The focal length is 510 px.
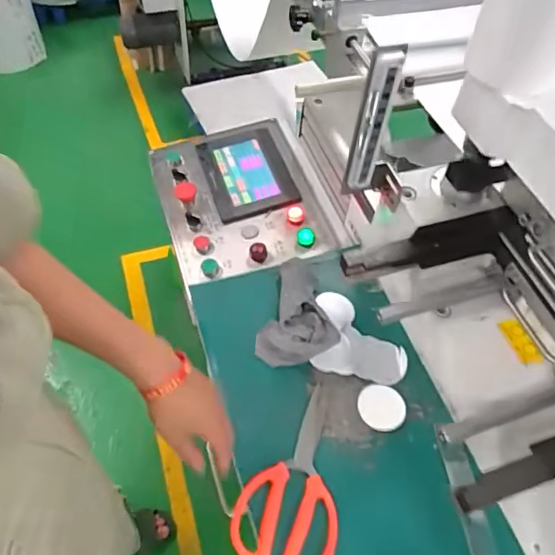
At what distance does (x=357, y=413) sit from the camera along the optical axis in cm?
66.4

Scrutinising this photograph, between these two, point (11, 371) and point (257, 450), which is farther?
point (257, 450)

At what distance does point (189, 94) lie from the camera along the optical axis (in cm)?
207.9

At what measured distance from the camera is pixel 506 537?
0.581 meters

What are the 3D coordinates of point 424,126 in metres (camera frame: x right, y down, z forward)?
(0.322, -0.331, 1.119)

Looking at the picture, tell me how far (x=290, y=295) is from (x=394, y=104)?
1.136 feet

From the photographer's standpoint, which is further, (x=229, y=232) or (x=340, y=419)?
(x=229, y=232)

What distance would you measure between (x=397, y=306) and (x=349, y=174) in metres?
0.178

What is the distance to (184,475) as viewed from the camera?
1.319 m

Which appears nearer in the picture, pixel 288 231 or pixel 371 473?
pixel 371 473

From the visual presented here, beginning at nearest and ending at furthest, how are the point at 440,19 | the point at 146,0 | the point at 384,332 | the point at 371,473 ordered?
the point at 371,473, the point at 384,332, the point at 440,19, the point at 146,0

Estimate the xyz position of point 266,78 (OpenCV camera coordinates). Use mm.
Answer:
(-45, -830, 2126)

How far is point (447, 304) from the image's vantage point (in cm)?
64.3

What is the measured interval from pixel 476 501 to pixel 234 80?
194.5cm

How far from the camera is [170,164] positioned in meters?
0.925

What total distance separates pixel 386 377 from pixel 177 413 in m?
0.312

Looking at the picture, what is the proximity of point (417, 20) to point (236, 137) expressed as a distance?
0.361m

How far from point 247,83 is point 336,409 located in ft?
5.642

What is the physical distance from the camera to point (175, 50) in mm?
2176

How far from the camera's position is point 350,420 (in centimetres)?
65.9

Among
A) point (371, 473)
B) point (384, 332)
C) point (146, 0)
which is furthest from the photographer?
point (146, 0)

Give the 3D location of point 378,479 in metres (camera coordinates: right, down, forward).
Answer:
(0.120, 0.239, 0.604)

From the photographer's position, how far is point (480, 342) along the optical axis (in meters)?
0.651
